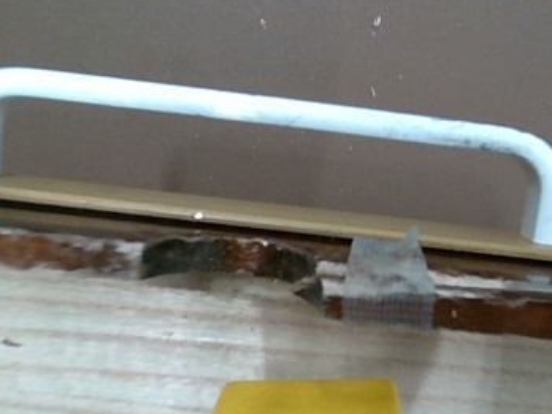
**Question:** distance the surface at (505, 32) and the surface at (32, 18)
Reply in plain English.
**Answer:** In the real scene, the surface at (505, 32) and the surface at (32, 18) are separated by 22.5 cm, point to point.

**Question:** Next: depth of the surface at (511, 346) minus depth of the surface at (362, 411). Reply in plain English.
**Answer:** Behind the surface at (362, 411), at a greater camera distance, sits the surface at (511, 346), by 4.5 cm.

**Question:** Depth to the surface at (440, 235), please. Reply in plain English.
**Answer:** Judging by eye, the surface at (440, 235) is 15.9 cm from the camera.

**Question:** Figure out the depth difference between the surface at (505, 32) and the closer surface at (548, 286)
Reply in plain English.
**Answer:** Subtracting the depth of the surface at (548, 286) from that of the surface at (505, 32) gives 15.6 cm.

